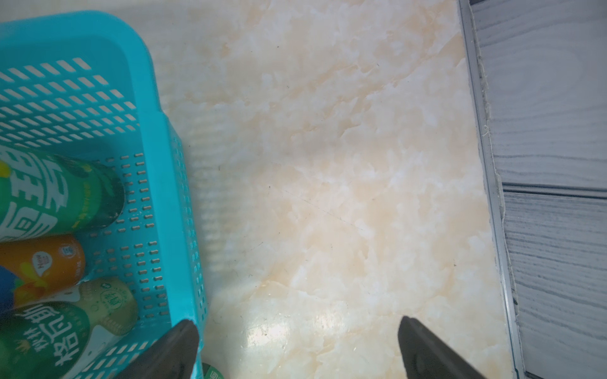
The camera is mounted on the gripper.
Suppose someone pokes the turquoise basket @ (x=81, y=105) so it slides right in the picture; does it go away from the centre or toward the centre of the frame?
Toward the centre
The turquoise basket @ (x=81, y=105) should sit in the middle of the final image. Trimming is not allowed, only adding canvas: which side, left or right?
Left
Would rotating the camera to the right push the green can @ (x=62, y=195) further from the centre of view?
Yes
